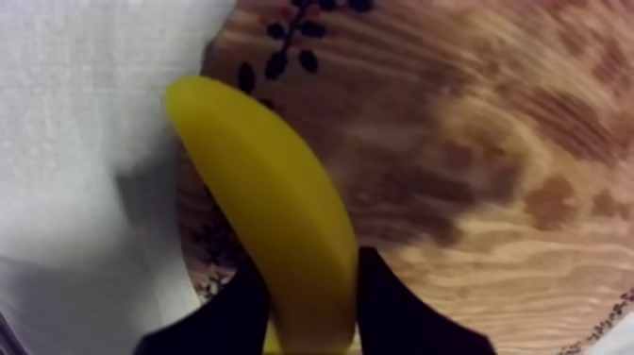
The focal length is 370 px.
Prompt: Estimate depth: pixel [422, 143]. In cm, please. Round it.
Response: 13

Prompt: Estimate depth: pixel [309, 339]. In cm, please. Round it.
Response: 11

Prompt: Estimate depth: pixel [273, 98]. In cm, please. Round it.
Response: 11

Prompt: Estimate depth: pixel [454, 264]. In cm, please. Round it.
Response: 16

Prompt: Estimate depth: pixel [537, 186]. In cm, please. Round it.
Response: 14

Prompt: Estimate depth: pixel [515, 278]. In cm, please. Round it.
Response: 16

